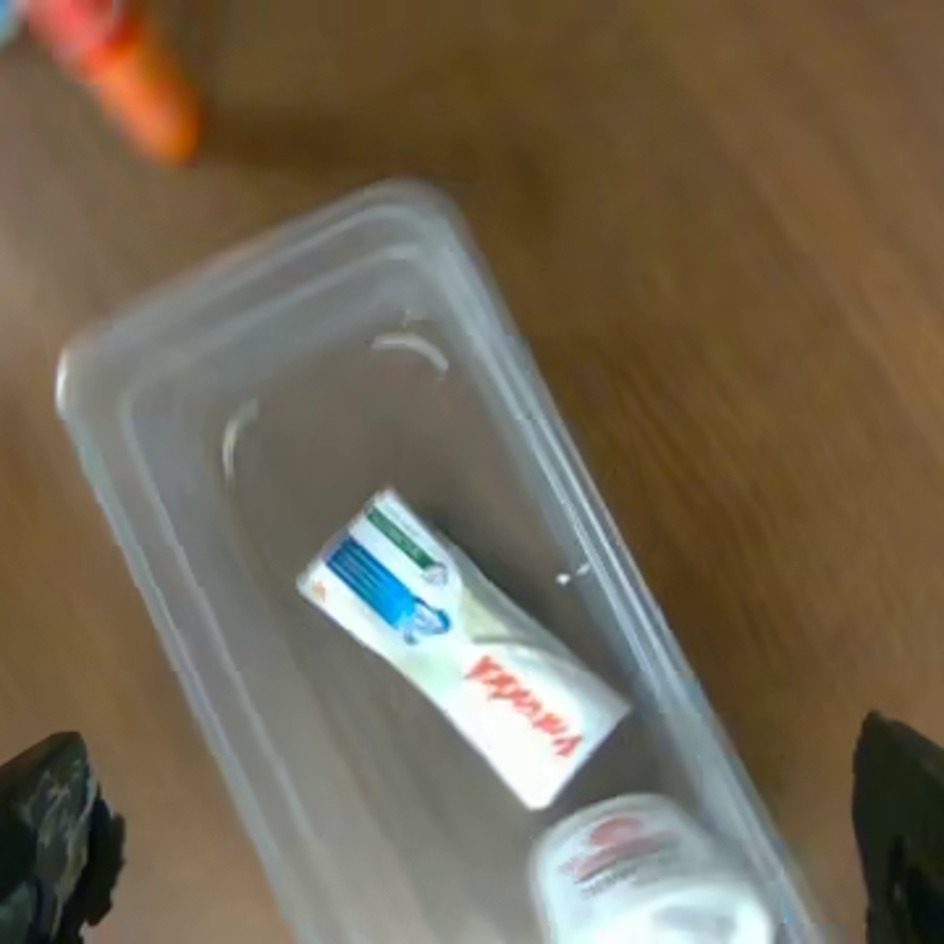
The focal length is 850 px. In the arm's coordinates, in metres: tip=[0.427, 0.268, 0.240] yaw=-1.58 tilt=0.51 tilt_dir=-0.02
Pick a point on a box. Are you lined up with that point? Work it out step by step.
Box: pixel (462, 643)
Going straight down, the gripper lands at: (440, 615)
Offset right in the image: about 0.008 m
Offset up in the image: about -0.010 m
Image right, in the arm's axes = (cos(yaw), sin(yaw)) = (cos(-1.58), sin(-1.58)) = (-0.009, -1.000)
Image up, in the arm's axes = (-sin(yaw), cos(yaw)) = (1.000, -0.009)
Move = offset right * image right + offset up * image up = 0.008 * (-0.009, -1.000) + (-0.010) * (1.000, -0.009) = (-0.010, -0.008) m
Goal = tip + move = (0.427, 0.268) + (-0.010, -0.008) = (0.417, 0.260) m
Distance to move = sqrt((-0.010)^2 + (-0.008)^2) = 0.013 m
Lined up (within 0.02 m)? 0.013 < 0.02, so yes
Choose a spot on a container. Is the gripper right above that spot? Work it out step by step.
Container: pixel (108, 394)
Going straight down, the gripper lands at: (440, 615)
Offset right in the image: about -0.138 m
Offset up in the image: about 0.086 m
Image right, in the arm's axes = (cos(yaw), sin(yaw)) = (cos(-1.58), sin(-1.58)) = (-0.009, -1.000)
Image up, in the arm's axes = (-sin(yaw), cos(yaw)) = (1.000, -0.009)
Move = offset right * image right + offset up * image up = -0.138 * (-0.009, -1.000) + 0.086 * (1.000, -0.009) = (0.087, 0.137) m
Goal = tip + move = (0.427, 0.268) + (0.087, 0.137) = (0.514, 0.405) m
Distance to move = sqrt(0.087^2 + 0.137^2) = 0.162 m
Lined up (within 0.02 m)? 0.162 >= 0.02, so no
